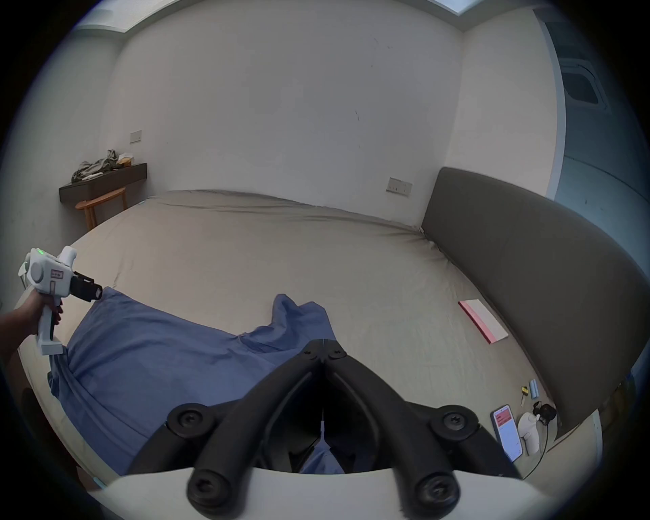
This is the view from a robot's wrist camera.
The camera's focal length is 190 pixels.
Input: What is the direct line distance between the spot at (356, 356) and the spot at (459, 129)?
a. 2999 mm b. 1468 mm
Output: b. 1468 mm
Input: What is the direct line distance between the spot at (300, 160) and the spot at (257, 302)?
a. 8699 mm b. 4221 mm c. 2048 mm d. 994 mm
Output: d. 994 mm
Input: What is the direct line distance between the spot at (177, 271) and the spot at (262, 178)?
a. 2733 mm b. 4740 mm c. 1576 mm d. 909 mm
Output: d. 909 mm
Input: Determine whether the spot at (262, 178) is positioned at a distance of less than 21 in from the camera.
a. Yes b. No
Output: b. No
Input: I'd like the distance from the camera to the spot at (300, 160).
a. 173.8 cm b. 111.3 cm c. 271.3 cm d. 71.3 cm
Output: b. 111.3 cm
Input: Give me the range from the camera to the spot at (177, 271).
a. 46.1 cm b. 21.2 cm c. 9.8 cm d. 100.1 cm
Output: a. 46.1 cm
